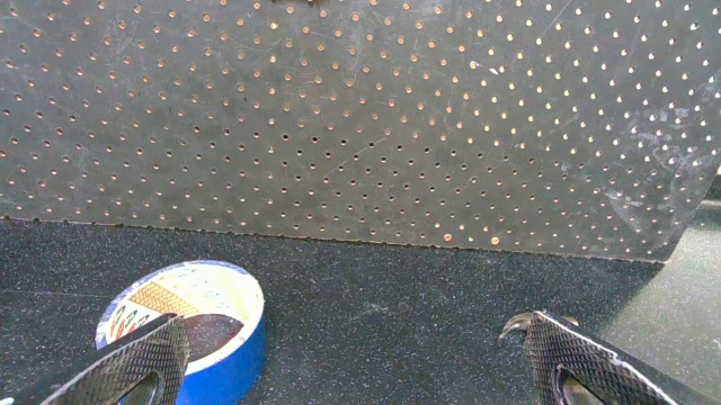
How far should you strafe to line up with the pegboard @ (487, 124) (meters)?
0.107 meters to the right
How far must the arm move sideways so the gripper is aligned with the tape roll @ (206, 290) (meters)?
0.108 meters to the left
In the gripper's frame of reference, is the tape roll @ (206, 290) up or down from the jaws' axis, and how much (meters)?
0.100 meters down
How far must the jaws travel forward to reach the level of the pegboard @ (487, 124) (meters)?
0.244 meters
